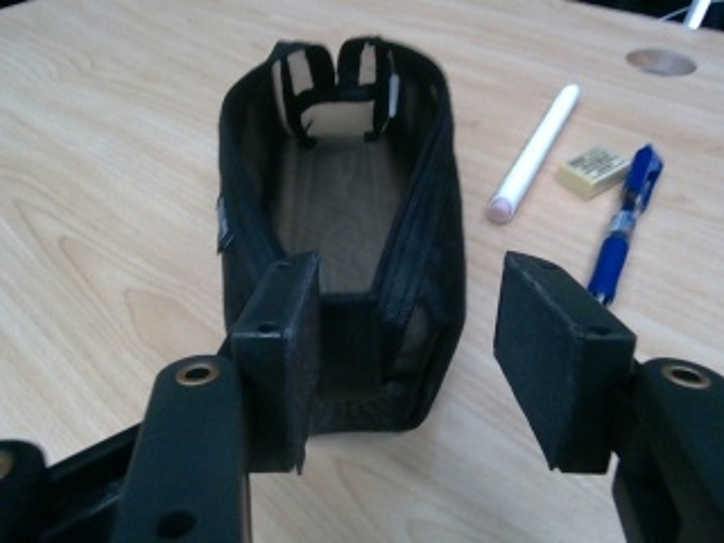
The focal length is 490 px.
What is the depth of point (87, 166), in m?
0.297
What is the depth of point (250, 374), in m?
0.072
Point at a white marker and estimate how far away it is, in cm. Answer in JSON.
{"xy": [516, 184], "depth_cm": 25.7}
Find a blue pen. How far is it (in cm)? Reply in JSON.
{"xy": [645, 164], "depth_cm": 26.8}
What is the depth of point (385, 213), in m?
0.259
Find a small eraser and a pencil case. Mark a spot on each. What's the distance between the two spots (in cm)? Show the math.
Small eraser: pixel (593, 173), depth ~ 26.1 cm
Pencil case: pixel (340, 186), depth ~ 27.5 cm
Gap in the image plane ~ 13.6 cm
Depth gap = 27.5 - 26.1 = 1.4 cm
Straight-line distance = sqrt(gap in the image plane**2 + depth gap**2) = sqrt(13.6**2 + 1.4**2) = 13.7 cm
